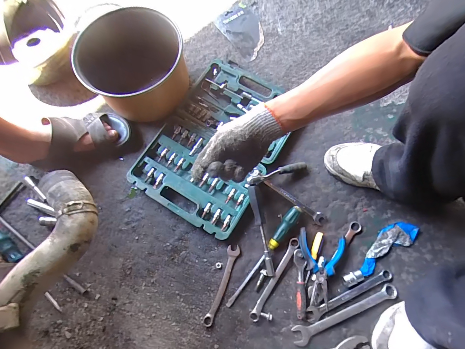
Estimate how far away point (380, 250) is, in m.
0.508
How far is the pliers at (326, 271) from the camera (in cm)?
50.4
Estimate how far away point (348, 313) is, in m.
0.481
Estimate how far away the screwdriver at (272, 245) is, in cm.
51.4
